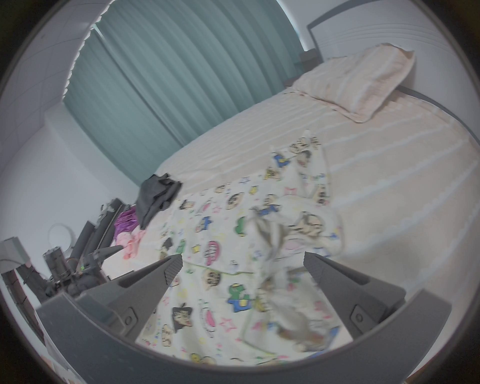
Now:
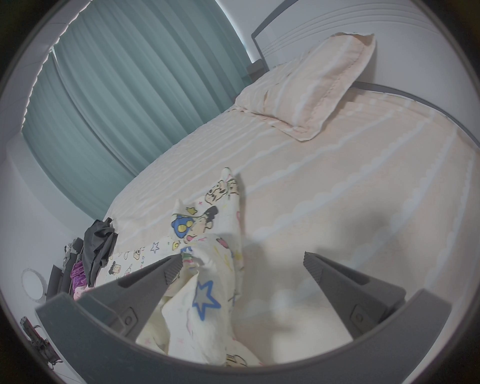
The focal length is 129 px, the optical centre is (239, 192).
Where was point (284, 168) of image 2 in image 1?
[347, 136]
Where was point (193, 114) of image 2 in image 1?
[245, 92]
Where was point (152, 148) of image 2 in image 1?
[202, 121]
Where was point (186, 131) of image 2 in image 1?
[237, 108]
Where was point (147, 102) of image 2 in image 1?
[202, 78]
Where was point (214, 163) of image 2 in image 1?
[288, 130]
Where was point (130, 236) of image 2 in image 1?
[203, 181]
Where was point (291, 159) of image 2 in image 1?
[351, 132]
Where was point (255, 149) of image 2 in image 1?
[323, 123]
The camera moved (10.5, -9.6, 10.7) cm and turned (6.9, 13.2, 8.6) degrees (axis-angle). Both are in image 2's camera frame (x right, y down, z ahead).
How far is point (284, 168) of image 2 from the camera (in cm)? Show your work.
Same point in image 1: (347, 136)
Lens distortion: too large to triangulate
Estimated depth: about 20.4 cm
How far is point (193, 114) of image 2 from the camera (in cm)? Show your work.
Same point in image 1: (245, 92)
Lens distortion: too large to triangulate
Estimated depth: about 112.9 cm
